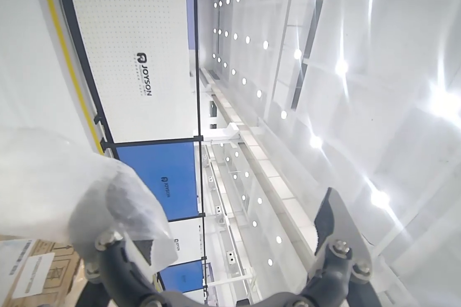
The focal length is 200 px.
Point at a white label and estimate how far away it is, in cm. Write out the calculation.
Pixel: (33, 276)
Endpoints: (26, 296), (42, 254)
Apparent size = √((42 - 26)² + (296 - 254)²) = 45 px
Physical size ≈ 4.6 cm
Depth = focal length × physical size / apparent size = 200 × 4.6 / 45 = 20.4 cm
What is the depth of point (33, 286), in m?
0.187
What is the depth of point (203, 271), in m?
4.353
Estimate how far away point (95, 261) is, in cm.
7.7
